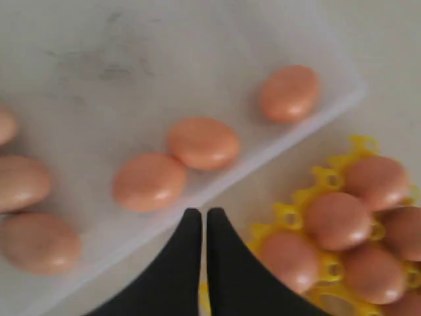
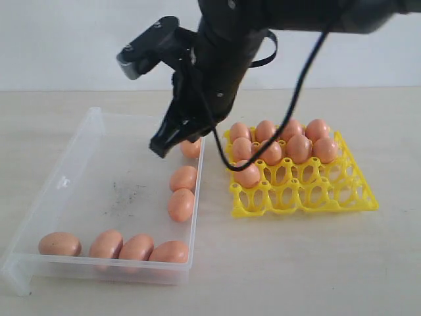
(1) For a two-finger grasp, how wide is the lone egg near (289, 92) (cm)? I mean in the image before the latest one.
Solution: 5.0 cm.
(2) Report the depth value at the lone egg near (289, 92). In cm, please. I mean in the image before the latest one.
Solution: 26.6 cm.
